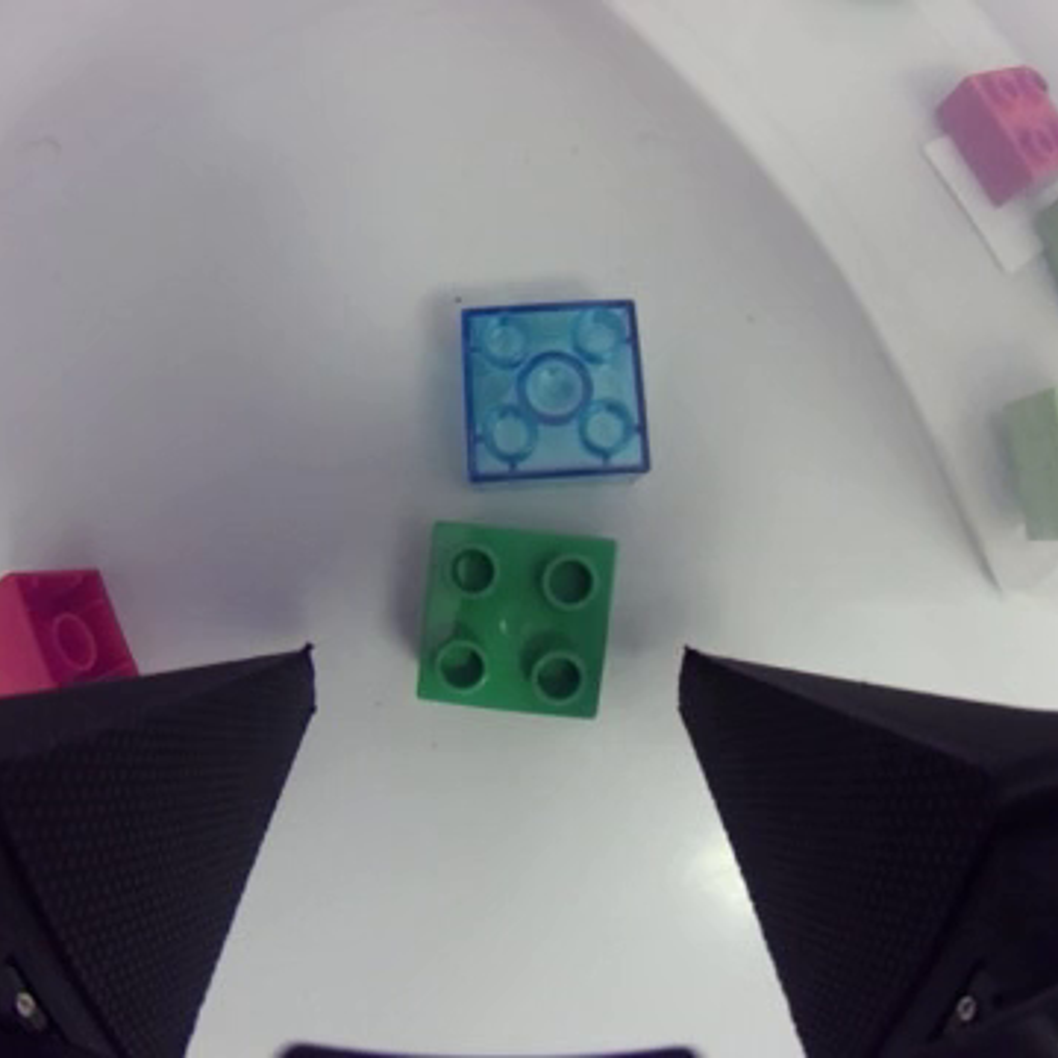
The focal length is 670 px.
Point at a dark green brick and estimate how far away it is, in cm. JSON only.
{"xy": [521, 618], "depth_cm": 11.1}
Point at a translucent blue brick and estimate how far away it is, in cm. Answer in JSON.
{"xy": [551, 386], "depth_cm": 11.5}
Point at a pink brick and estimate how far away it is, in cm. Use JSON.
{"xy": [1012, 130], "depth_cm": 11.1}
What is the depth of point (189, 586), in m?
0.134
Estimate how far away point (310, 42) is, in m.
0.142
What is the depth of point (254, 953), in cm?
12.8
